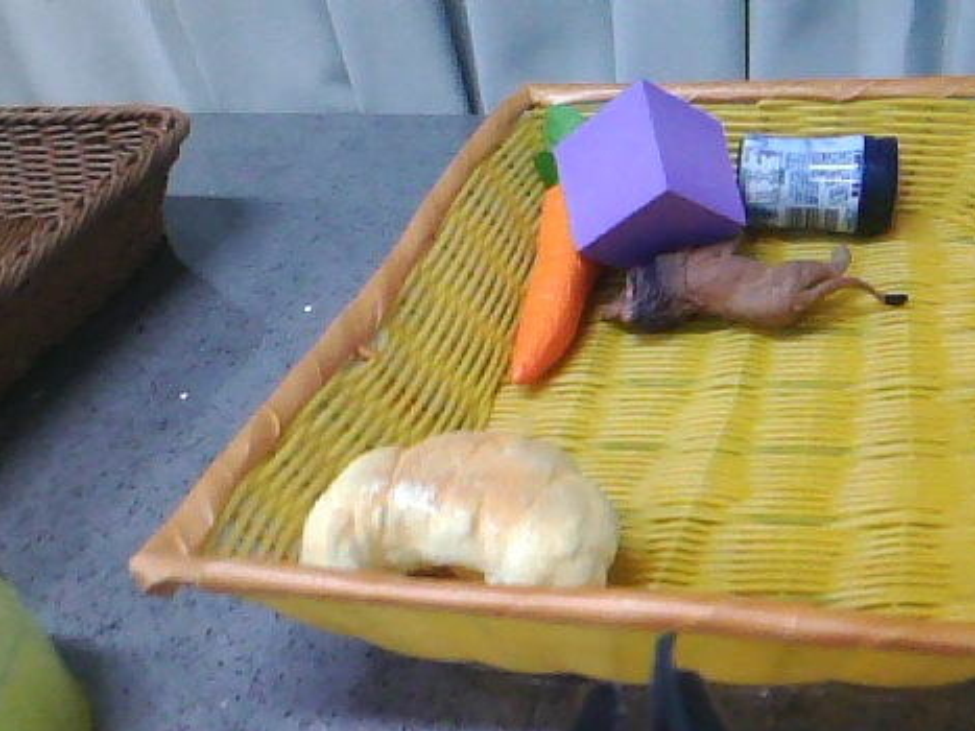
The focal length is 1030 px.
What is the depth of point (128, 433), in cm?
46.8
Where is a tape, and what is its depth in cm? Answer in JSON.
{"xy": [28, 711], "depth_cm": 30.9}
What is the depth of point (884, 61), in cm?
65.7
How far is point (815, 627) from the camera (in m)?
0.251
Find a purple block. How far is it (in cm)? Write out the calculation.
Position in the image: (648, 172)
Endpoints: (565, 191), (727, 151)
Span in pixels = sqrt((727 - 565)**2 + (191 - 151)**2) = 167 px
Real span ~ 7.9 cm
Distance from the camera = focal length * real span / span in pixels = 1030 * 7.9 / 167 = 48.7 cm
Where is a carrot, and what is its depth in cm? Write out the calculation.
Position in the image: (564, 276)
Endpoints: (530, 282), (587, 294)
Span in pixels = sqrt((587 - 530)**2 + (294 - 282)**2) = 58 px
Real span ~ 2.7 cm
Distance from the camera = focal length * real span / span in pixels = 1030 * 2.7 / 58 = 47.9 cm
